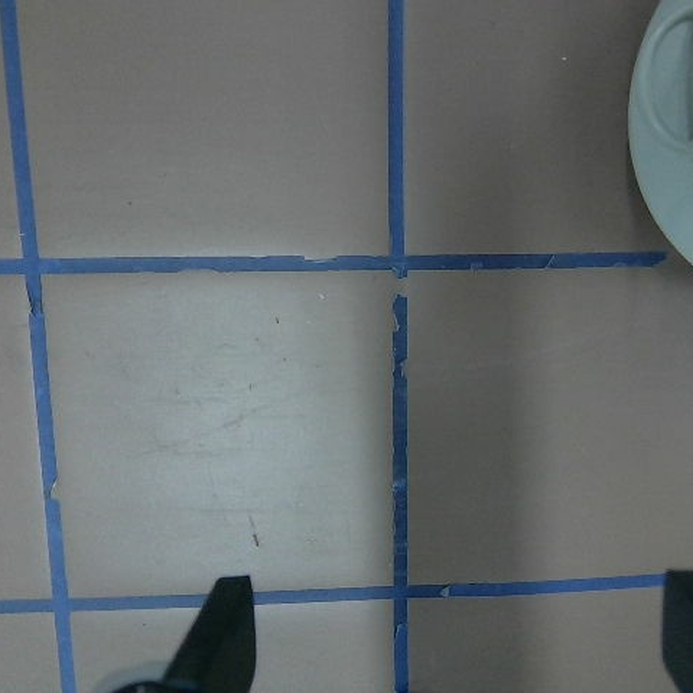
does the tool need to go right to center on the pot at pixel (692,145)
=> yes
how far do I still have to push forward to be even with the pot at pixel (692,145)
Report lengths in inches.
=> 7.3 in
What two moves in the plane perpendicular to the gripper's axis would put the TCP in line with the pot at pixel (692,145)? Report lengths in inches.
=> right by 5.1 in, up by 5.4 in
